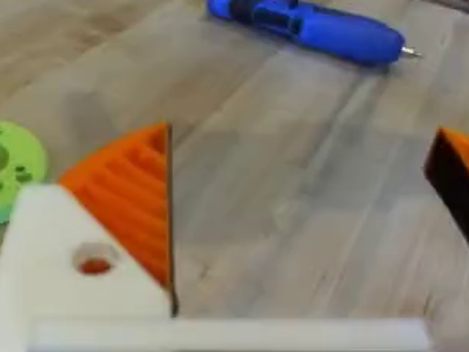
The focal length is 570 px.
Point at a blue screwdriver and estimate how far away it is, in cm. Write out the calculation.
Pixel: (334, 32)
Endpoints: (307, 47), (320, 6)
Size in the image = sqrt((320 - 307)^2 + (47 - 6)^2) = 43 px
Real size ≈ 4.3 cm
Distance = focal length * real size / size in the image = 570 * 4.3 / 43 = 57.0 cm
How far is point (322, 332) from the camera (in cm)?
8.8
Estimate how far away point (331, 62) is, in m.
0.589
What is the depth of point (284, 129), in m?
0.482
